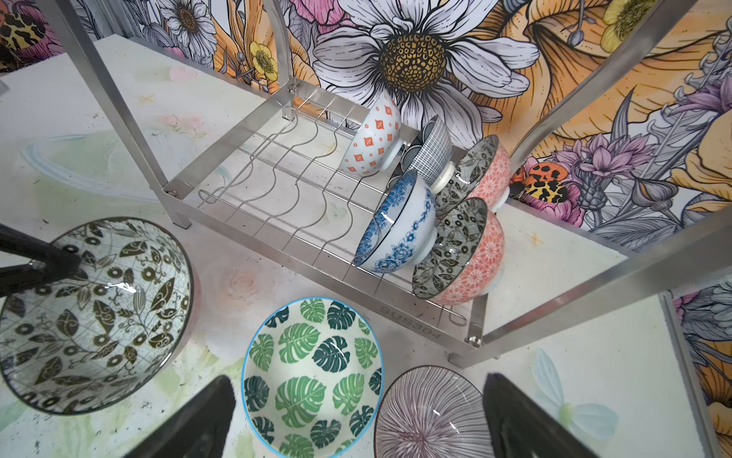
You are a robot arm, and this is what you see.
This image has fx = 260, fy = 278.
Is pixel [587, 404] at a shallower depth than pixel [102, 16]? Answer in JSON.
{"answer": true}

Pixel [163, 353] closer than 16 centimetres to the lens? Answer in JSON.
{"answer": false}

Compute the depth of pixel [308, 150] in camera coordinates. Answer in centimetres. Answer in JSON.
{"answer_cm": 45}

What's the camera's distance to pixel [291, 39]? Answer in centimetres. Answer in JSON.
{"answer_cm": 45}

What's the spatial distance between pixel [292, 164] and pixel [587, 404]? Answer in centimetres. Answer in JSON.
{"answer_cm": 50}

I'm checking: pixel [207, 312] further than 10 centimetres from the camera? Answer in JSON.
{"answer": true}

